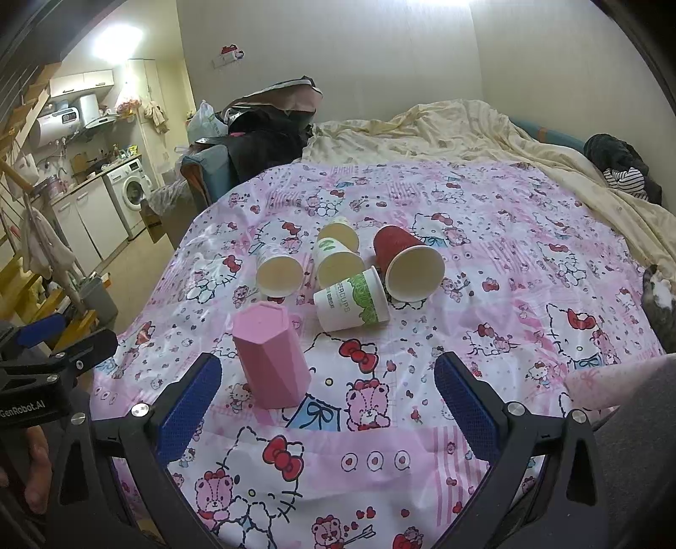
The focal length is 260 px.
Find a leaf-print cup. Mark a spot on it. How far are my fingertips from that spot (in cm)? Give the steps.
Where the fingertips would meet: pixel (329, 352), depth ≈ 12.9 cm
Leaf-print cup: pixel (355, 302), depth ≈ 29.5 cm
Ahead = object depth - fingertip depth = 29.5 - 12.9 = 16.6 cm
Right of the fingertips ≈ 3.1 cm
Down from the fingertips ≈ -1.2 cm
Distance = sqrt(ahead^2 + right^2 + down^2) = sqrt(16.6^2 + 3.1^2 + (-1.2)^2) = 16.9 cm
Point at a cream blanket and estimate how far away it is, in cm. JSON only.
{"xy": [456, 130], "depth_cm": 117.5}
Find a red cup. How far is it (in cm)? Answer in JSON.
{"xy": [414, 269], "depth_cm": 33.1}
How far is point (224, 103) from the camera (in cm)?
143.1
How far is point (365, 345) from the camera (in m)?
0.301
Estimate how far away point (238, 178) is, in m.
0.737
